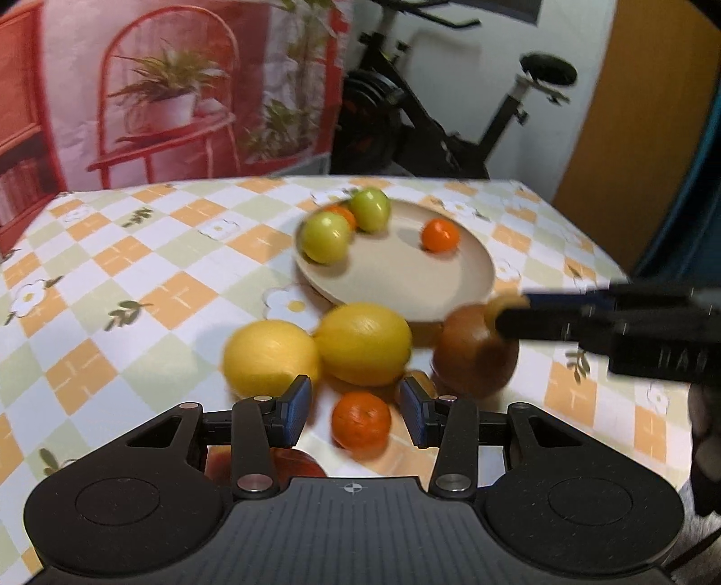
1. Range to the spot at column 344, row 102? Reply in plain English.
The camera sees the spot at column 344, row 102 at a depth of 123.0 cm.
2. How far is the spot at column 186, row 124 away from the spot at column 559, row 413? Reply in plain English.
In the real scene, the spot at column 186, row 124 and the spot at column 559, row 413 are separated by 96.0 cm, point to point.
3. The spot at column 445, row 119 is how far from the camera? Reply in plain English.
The spot at column 445, row 119 lies at roughly 131.4 cm from the camera.
4. Need the closer of the spot at column 559, row 413 and the spot at column 242, row 361 to the camera. Reply in plain English.
Between the spot at column 559, row 413 and the spot at column 242, row 361, the one closer to the camera is the spot at column 242, row 361.
